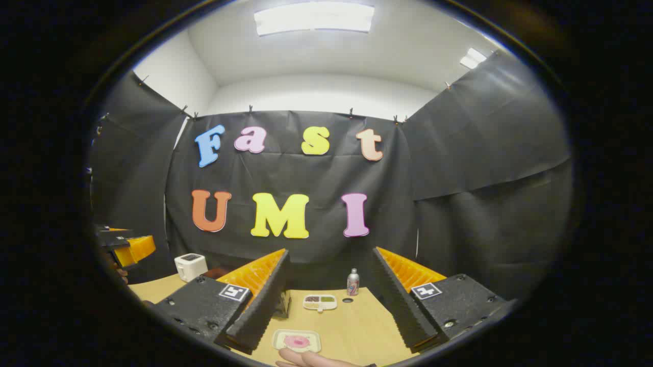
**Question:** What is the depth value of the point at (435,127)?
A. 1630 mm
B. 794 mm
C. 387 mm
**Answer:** B

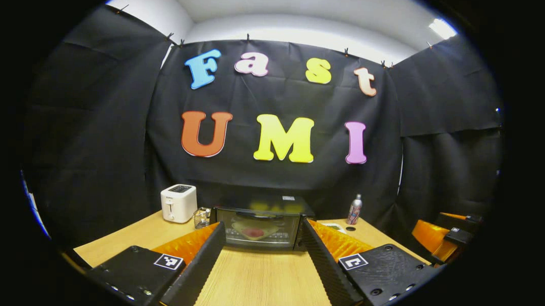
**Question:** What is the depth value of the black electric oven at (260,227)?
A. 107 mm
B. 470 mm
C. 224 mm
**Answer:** B

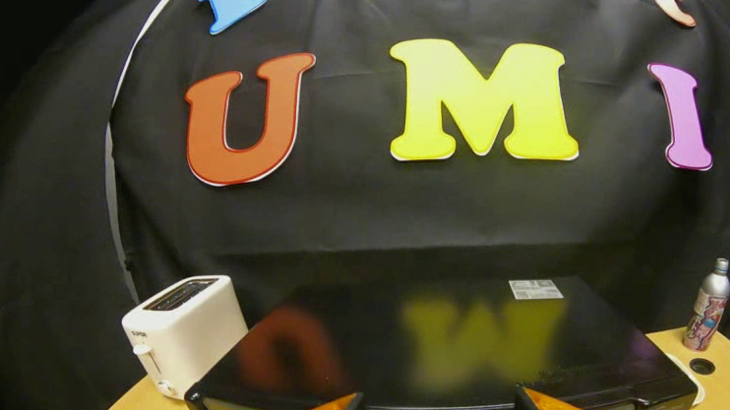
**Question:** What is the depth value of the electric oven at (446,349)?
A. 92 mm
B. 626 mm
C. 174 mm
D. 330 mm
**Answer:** C

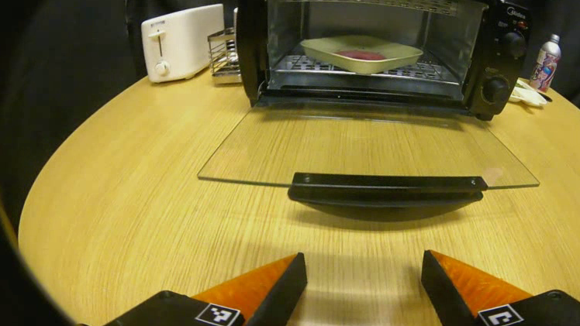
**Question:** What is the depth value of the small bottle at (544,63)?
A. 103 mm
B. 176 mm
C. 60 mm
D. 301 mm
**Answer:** D

